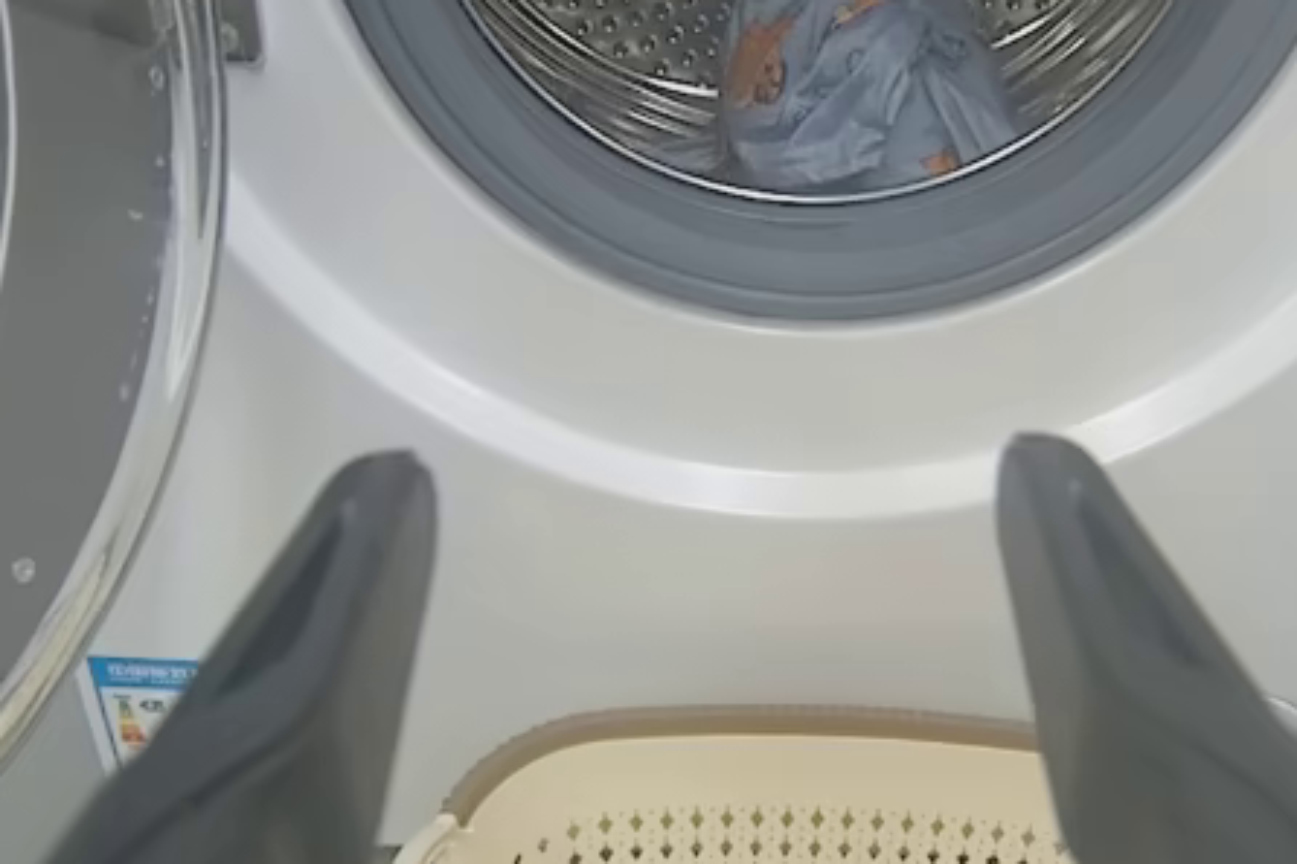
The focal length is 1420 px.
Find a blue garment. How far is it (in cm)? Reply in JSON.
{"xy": [865, 106], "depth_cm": 58.0}
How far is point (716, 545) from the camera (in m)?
0.536
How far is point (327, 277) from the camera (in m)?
0.496
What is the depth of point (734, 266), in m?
0.504
